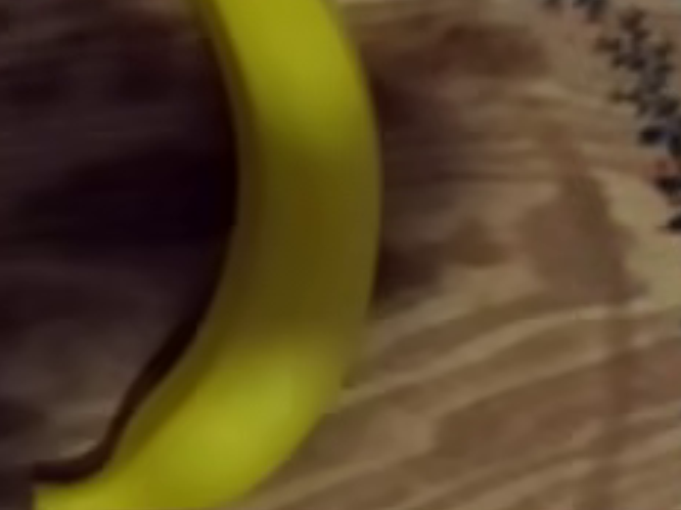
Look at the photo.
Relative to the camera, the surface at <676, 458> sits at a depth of 0.29 m.
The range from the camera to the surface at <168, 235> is 0.26 m.
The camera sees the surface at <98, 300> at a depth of 0.26 m.
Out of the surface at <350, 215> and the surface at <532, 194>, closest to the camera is the surface at <350, 215>.
